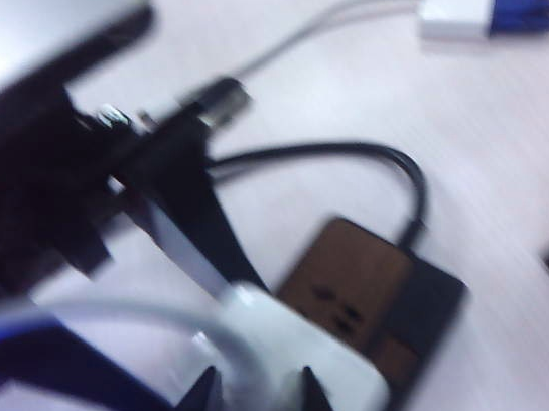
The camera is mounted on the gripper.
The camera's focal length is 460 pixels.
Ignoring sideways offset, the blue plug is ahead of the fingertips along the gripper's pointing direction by 0.223 meters.
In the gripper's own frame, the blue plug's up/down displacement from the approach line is 0.035 meters up.
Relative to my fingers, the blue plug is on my right.
